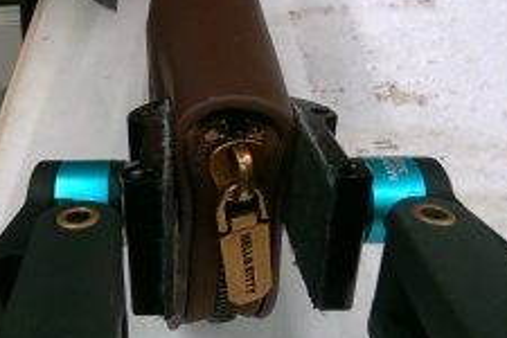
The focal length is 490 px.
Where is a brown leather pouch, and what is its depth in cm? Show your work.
Location: (215, 64)
Endpoints: (173, 126), (292, 113)
Span in the image = sqrt((292 - 173)^2 + (126 - 113)^2) = 120 px
True span ≈ 2.4 cm
Depth = focal length * true span / span in the image = 490 * 2.4 / 120 = 9.8 cm
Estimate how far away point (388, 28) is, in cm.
24.2
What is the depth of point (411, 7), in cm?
25.1
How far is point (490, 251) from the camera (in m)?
0.067
